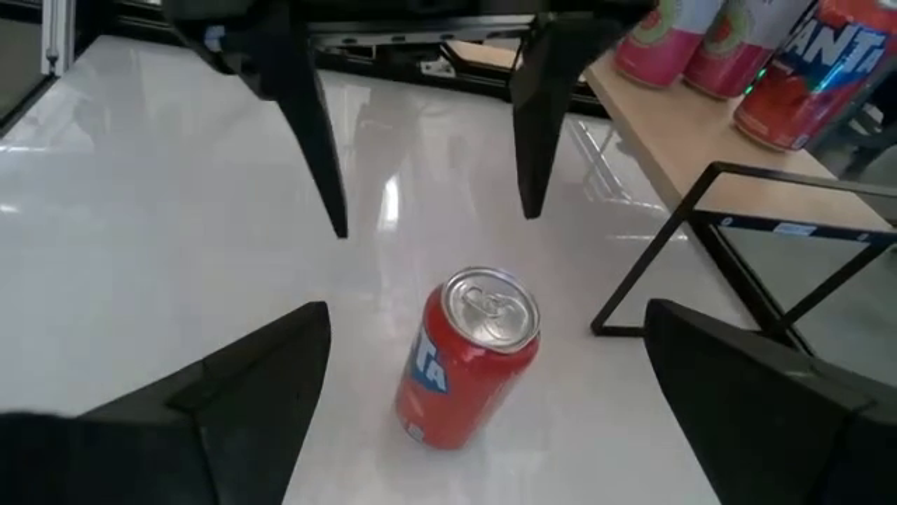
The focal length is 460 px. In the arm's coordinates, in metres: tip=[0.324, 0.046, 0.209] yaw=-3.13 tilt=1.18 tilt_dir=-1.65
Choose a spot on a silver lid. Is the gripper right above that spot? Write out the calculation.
Silver lid: at (491, 307)
Spot straight below the gripper: below the picture
Gap right in the picture ≈ 0.031 m
Gap up in the picture ≈ 0.085 m
Picture right, in the arm's axes = (cos(yaw), sin(yaw)) = (cos(-3.13), sin(-3.13)) = (-1.000, -0.012)
Picture up, in the arm's axes = (-sin(yaw), cos(yaw)) = (0.012, -1.000)
Move = gap right · picture right + gap up · picture up = 0.031 · (-1.000, -0.012) + 0.085 · (0.012, -1.000) = (-0.030, -0.085) m
Goal = tip + move = (0.324, 0.046) + (-0.030, -0.085) = (0.294, -0.039) m
Distance to move = √((-0.030)² + (-0.085)²) = 0.090 m
Lined up (within 0.02 m)? 0.090 ≥ 0.02, so no
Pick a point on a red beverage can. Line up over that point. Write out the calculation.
Red beverage can: at (838, 44)
Spot straight below the gripper: below the picture
Gap right in the picture ≈ 0.283 m
Gap up in the picture ≈ 0.285 m
Picture right, in the arm's axes = (cos(yaw), sin(yaw)) = (cos(-3.13), sin(-3.13)) = (-1.000, -0.012)
Picture up, in the arm's axes = (-sin(yaw), cos(yaw)) = (0.012, -1.000)
Move = gap right · picture right + gap up · picture up = 0.283 · (-1.000, -0.012) + 0.285 · (0.012, -1.000) = (-0.280, -0.288) m
Goal = tip + move = (0.324, 0.046) + (-0.280, -0.288) = (0.044, -0.242) m
Distance to move = √((-0.280)² + (-0.288)²) = 0.402 m
Lined up to begin with (within 0.02 m)? 0.402 ≥ 0.02, so no
